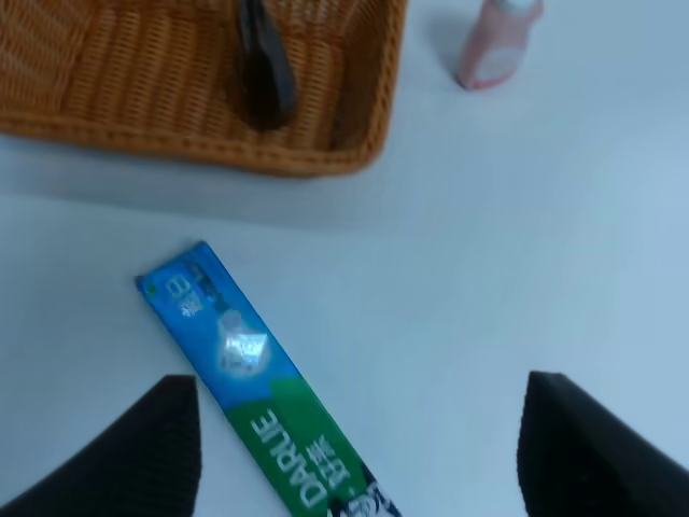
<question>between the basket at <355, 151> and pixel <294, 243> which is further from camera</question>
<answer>pixel <294, 243></answer>
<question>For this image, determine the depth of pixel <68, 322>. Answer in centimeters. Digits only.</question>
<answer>48</answer>
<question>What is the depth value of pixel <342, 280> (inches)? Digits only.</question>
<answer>20</answer>
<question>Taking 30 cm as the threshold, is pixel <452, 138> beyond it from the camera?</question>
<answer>Yep</answer>
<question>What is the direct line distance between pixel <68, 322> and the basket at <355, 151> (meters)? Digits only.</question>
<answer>0.25</answer>
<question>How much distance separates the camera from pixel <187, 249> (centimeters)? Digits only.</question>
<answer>50</answer>
